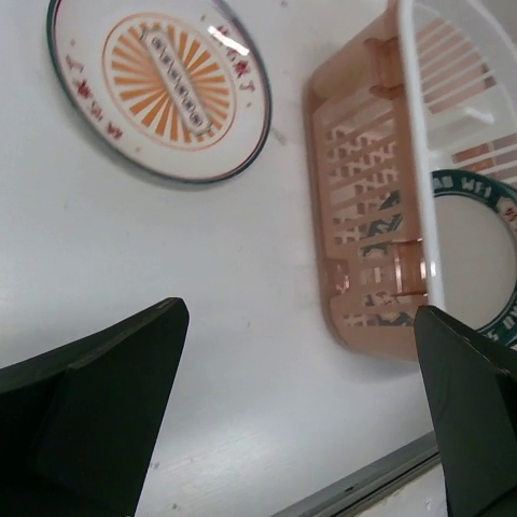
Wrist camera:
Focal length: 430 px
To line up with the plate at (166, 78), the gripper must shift left.
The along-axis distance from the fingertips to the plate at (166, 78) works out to 28.3cm.
